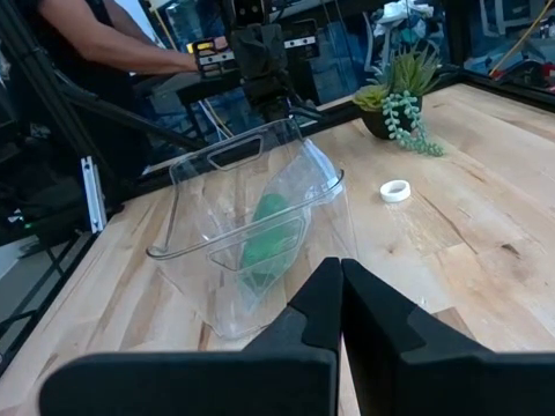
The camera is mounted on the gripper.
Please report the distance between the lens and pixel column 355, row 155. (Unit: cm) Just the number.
58.6
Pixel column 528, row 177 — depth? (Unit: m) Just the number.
0.382
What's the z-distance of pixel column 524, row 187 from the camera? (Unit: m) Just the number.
0.370
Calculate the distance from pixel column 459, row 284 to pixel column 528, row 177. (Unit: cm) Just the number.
17.9
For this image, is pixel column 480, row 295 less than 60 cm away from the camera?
Yes.
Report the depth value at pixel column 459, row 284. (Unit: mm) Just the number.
295
